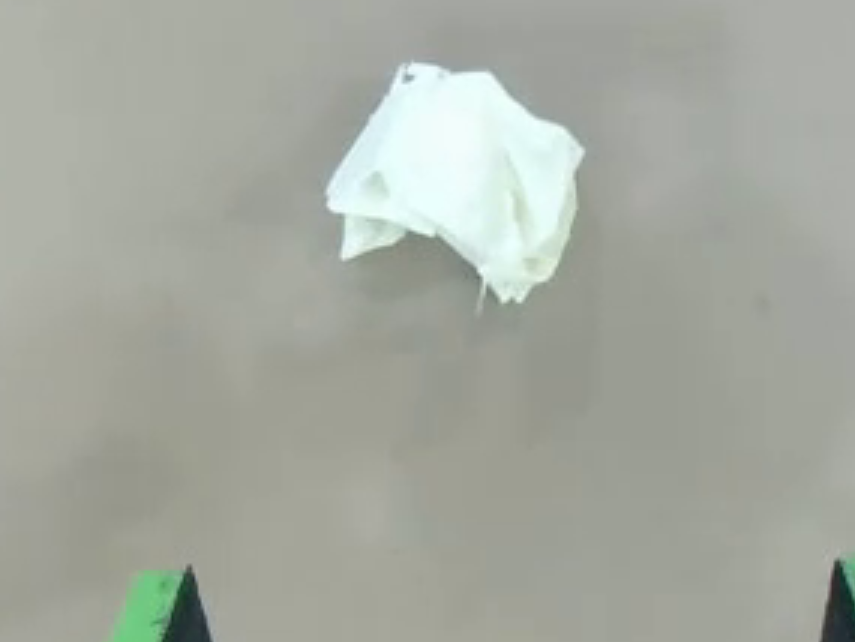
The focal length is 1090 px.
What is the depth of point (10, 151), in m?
0.291
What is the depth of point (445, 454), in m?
0.302
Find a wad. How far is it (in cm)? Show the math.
Pixel: (460, 178)
Endpoints: (349, 148), (578, 210)
Span in pixels = √((578 − 349)² + (210 − 148)²) = 237 px
True span ≈ 6.0 cm
Distance from the camera = focal length × true span / span in pixels = 1090 × 6.0 / 237 = 27.6 cm
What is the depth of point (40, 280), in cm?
29.5
